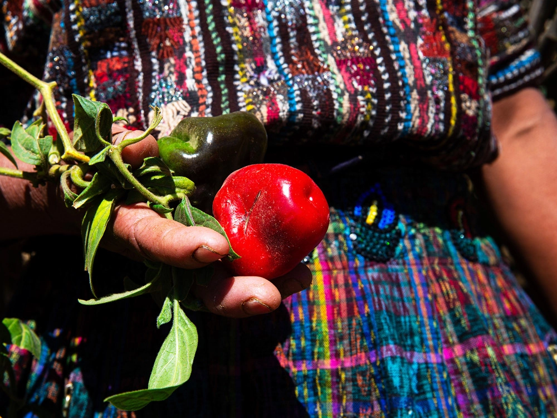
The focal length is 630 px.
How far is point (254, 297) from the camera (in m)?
0.249
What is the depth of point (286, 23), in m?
0.370
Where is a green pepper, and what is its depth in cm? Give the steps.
Pixel: (213, 150)
Edge pixels: (172, 169), (264, 127)
Apparent span = sqrt((264 - 172)**2 + (169 - 127)**2) = 101 px
True span ~ 4.7 cm
Distance = focal length * true span / apparent span = 630 * 4.7 / 101 = 29.3 cm
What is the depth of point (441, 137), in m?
0.390
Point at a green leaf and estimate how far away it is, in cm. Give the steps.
Pixel: (166, 365)
Edge pixels: (135, 409), (193, 324)
Apparent span = sqrt((193 - 135)**2 + (409 - 324)**2) = 103 px
True span ~ 4.0 cm
Distance = focal length * true span / apparent span = 630 * 4.0 / 103 = 24.5 cm
